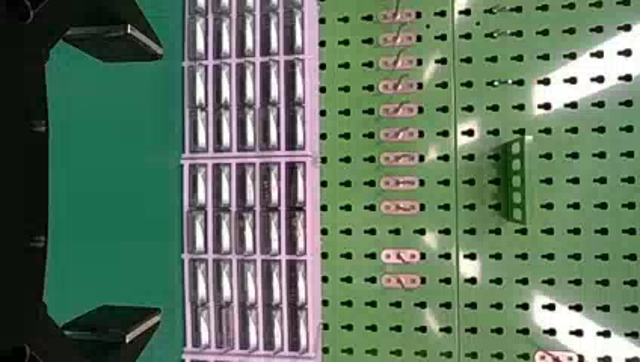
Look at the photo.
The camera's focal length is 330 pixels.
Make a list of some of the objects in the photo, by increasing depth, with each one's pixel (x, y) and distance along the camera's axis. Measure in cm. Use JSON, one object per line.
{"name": "pink storage rack", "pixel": [251, 165], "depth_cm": 54.4}
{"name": "green pegboard", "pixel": [524, 243], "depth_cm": 64.5}

